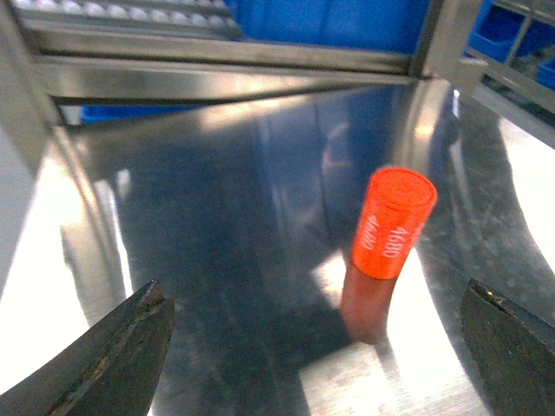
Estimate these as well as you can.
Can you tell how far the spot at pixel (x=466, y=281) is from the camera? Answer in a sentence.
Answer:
Looking through the camera, the spot at pixel (x=466, y=281) is about 0.309 metres away.
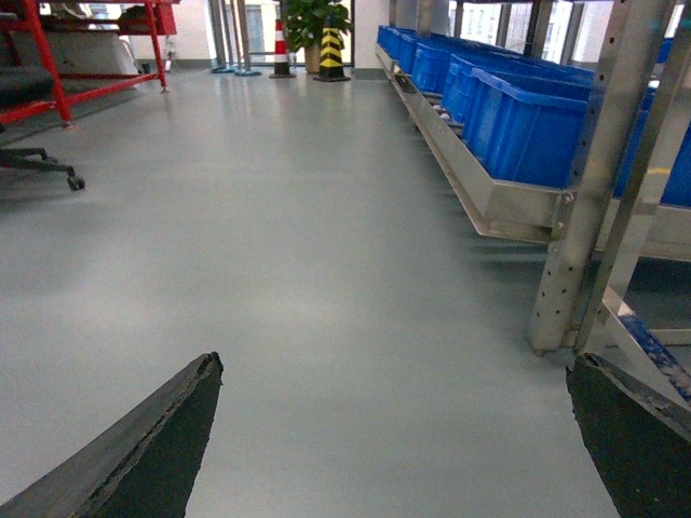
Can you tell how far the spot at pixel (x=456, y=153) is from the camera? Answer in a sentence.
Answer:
Looking through the camera, the spot at pixel (x=456, y=153) is about 1.007 metres away.
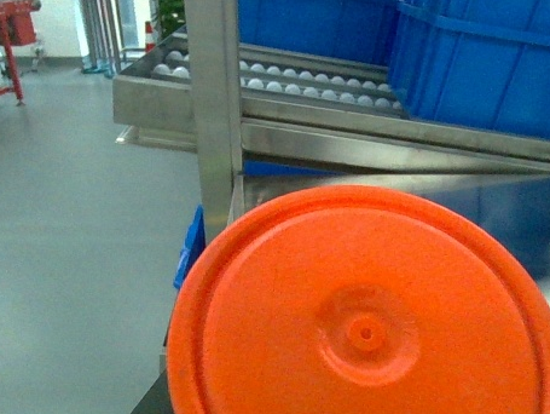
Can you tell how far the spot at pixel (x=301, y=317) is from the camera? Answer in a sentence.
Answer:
Looking through the camera, the spot at pixel (x=301, y=317) is about 0.064 metres away.
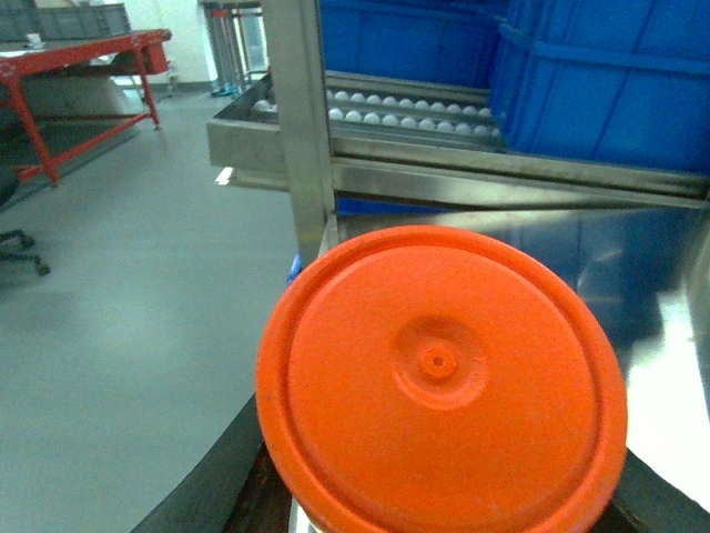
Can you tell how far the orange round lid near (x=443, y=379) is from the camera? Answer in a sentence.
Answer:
Looking through the camera, the orange round lid near (x=443, y=379) is about 0.065 metres away.
